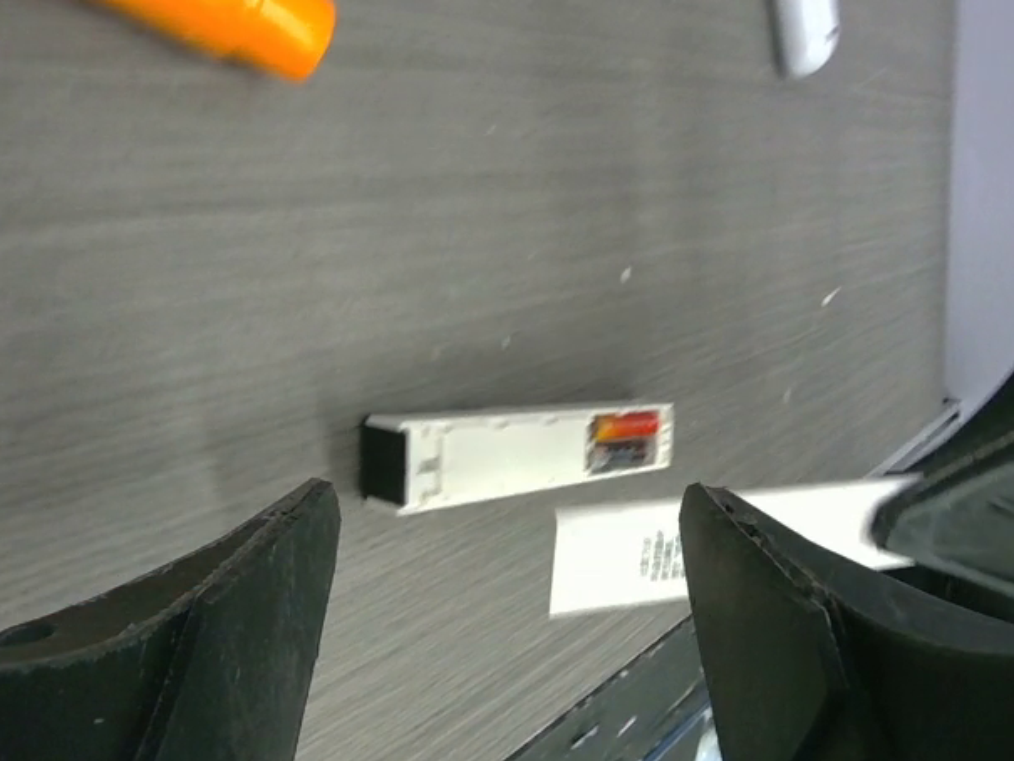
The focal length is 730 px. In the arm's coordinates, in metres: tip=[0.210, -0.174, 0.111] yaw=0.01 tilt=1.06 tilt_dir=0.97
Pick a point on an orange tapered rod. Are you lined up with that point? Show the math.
Orange tapered rod: at (270, 34)
Spot straight below the gripper: (283, 447)
Gap right in the picture: about -0.016 m
Gap up in the picture: about 0.107 m
Picture right, in the arm's axes = (cos(yaw), sin(yaw)) = (cos(0.01), sin(0.01)) = (1.000, 0.010)
Picture up, in the arm's axes = (-sin(yaw), cos(yaw)) = (-0.010, 1.000)
Move = gap right * picture right + gap up * picture up = -0.016 * (1.000, 0.010) + 0.107 * (-0.010, 1.000) = (-0.017, 0.107) m
Goal = tip + move = (0.210, -0.174) + (-0.017, 0.107) = (0.193, -0.067) m
Length of the move = sqrt((-0.017)^2 + 0.107^2) = 0.108 m
Lined up (within 0.02 m)? 0.108 >= 0.02, so no
